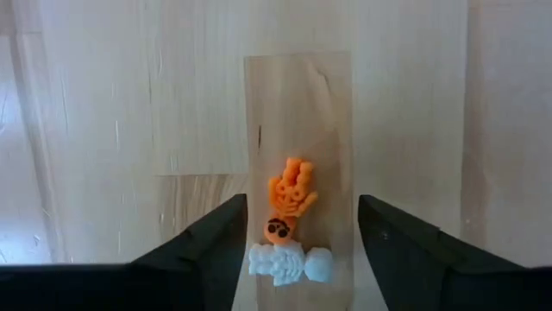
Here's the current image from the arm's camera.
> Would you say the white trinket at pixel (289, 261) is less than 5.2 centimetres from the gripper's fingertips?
Yes
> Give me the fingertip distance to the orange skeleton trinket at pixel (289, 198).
0.7 centimetres
